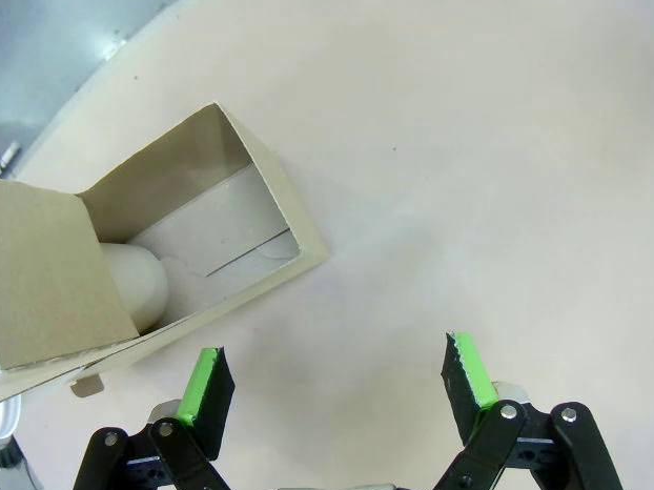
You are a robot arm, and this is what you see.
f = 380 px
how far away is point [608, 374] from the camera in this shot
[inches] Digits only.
8.1

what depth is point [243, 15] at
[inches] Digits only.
10.6

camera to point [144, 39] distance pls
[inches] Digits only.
11.2

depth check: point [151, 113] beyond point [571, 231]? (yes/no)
Yes

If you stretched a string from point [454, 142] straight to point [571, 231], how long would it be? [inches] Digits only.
3.9

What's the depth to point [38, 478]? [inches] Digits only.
10.4

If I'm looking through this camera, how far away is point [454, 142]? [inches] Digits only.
9.3

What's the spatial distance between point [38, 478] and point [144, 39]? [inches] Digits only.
18.2

